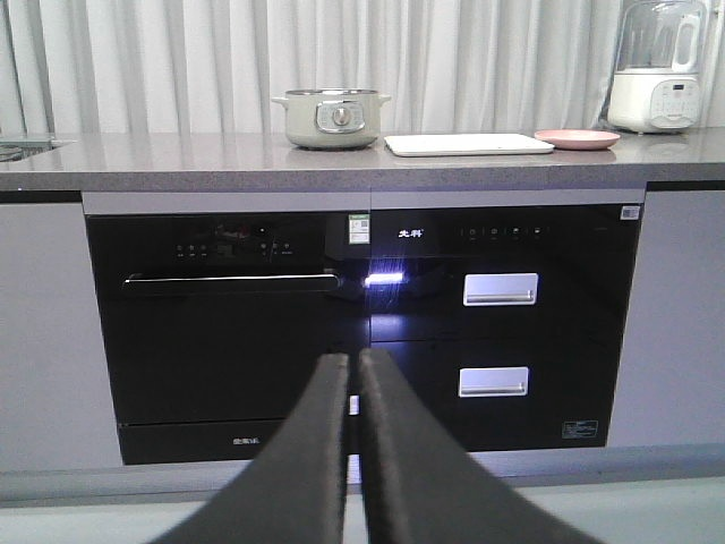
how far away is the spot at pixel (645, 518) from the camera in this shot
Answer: 131 centimetres
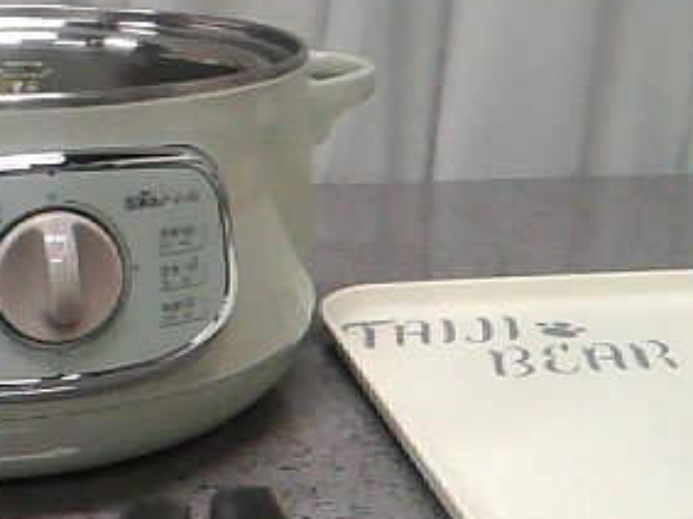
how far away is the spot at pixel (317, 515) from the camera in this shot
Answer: 39 centimetres
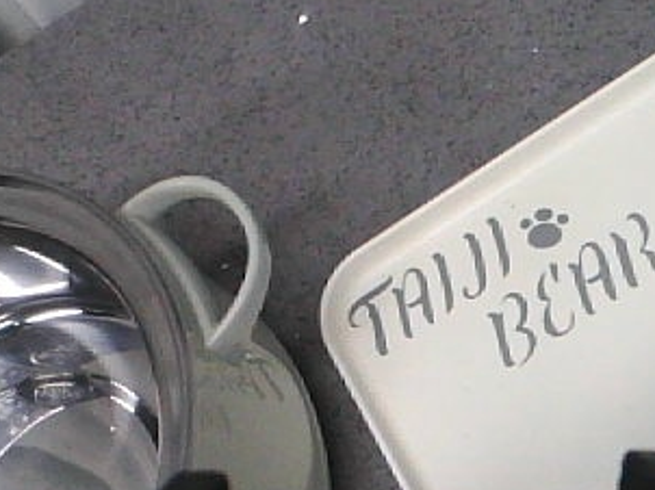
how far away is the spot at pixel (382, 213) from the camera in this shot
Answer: 50 centimetres
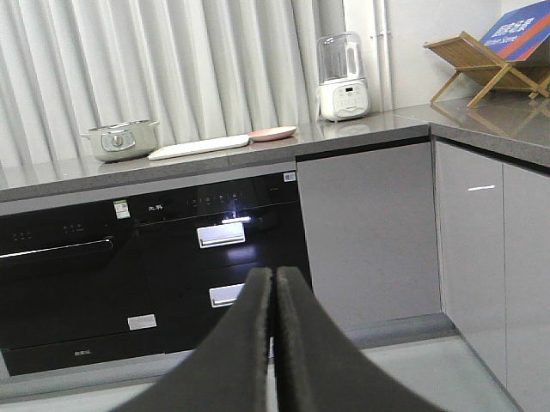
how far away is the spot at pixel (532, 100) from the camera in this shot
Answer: 149 centimetres
